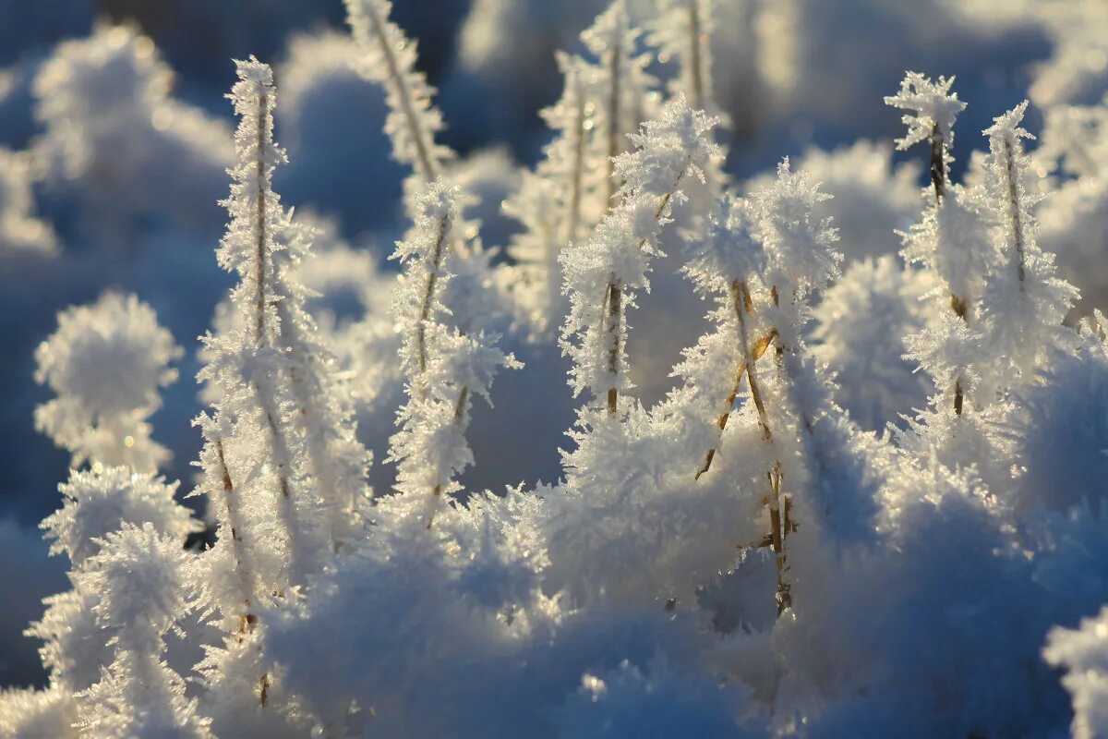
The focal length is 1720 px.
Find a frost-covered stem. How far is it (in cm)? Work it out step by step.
Location: (777, 467)
Endpoints: (738, 282), (788, 607)
Apparent span = √((788 - 738)² + (607 - 282)²) = 329 px
True span ≈ 3.8 cm
Depth = focal length · true span / apparent span = 1720 · 3.8 / 329 = 19.9 cm
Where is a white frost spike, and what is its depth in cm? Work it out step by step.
Location: (261, 347)
Endpoints: (239, 63), (283, 590)
Apparent span = √((283 - 239)² + (590 - 63)²) = 529 px
True span ≈ 6.6 cm
Depth = focal length · true span / apparent span = 1720 · 6.6 / 529 = 21.5 cm
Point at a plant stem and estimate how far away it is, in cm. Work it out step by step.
Location: (261, 216)
Endpoints: (259, 345), (264, 94)
Apparent span = √((264 - 259)² + (345 - 94)²) = 251 px
True span ≈ 3.1 cm
Depth = focal length · true span / apparent span = 1720 · 3.1 / 251 = 21.2 cm
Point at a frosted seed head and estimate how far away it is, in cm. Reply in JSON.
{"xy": [926, 107], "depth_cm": 20.7}
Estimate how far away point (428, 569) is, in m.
0.193
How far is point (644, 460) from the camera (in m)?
0.199
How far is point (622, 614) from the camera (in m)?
0.192
